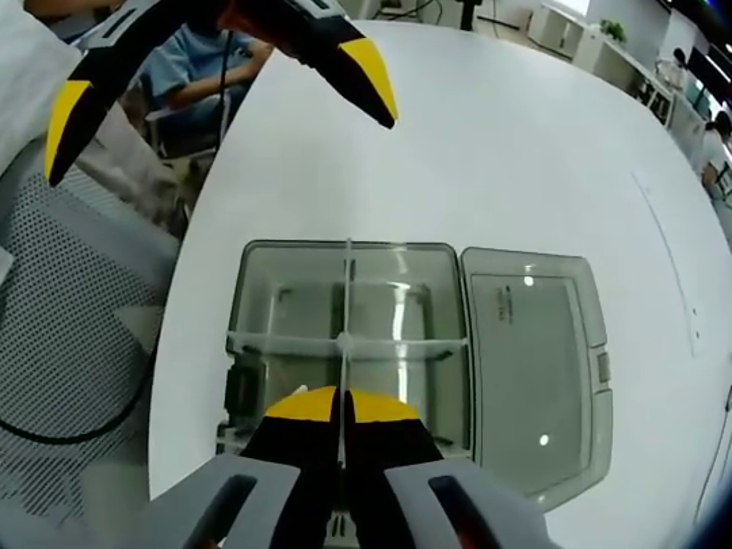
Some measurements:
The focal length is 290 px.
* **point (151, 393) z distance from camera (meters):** 0.153
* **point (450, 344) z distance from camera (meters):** 0.128
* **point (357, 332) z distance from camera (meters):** 0.174
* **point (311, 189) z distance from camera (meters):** 0.224
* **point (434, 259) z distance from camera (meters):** 0.155
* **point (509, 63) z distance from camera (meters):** 0.388
